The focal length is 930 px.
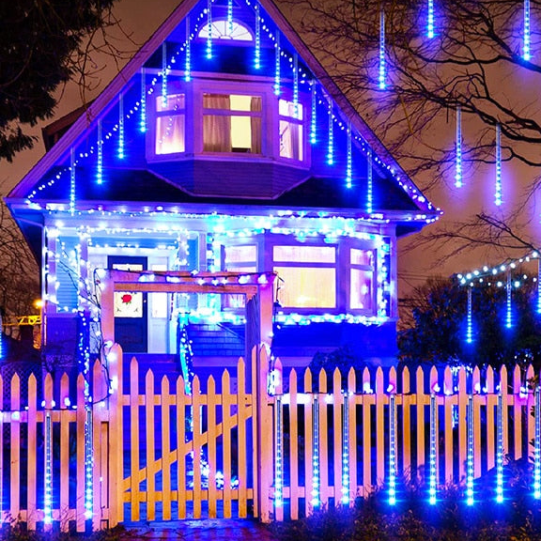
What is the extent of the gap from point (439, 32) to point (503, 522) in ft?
25.2

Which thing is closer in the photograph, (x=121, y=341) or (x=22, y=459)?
(x=22, y=459)

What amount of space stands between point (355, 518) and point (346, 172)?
13131mm

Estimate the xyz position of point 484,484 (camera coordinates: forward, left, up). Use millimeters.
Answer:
(9614, -2230, -2231)

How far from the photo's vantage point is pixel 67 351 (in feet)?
59.1

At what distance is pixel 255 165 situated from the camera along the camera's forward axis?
19.3 m

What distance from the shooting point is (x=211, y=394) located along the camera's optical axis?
830 centimetres

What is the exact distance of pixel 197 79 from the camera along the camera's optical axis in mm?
19085

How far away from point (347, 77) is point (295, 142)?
6.13 meters

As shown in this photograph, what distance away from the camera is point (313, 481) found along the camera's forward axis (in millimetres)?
8496

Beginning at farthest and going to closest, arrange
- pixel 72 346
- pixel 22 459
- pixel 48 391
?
pixel 72 346
pixel 22 459
pixel 48 391

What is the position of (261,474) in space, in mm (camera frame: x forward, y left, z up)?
(8373, 79, -1839)

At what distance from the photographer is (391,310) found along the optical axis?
66.4ft

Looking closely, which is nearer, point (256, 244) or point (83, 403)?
point (83, 403)

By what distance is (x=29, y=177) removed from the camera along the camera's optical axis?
1823 cm

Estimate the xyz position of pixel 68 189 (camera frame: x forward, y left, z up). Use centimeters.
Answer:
(1850, 401, 161)

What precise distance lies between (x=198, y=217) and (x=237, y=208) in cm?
88

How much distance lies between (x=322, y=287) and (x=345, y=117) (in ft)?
12.2

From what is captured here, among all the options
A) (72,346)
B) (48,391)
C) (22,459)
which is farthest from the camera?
(72,346)

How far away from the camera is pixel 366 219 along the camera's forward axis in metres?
19.6

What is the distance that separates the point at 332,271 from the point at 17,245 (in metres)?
11.8

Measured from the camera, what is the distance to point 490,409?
9.09 meters
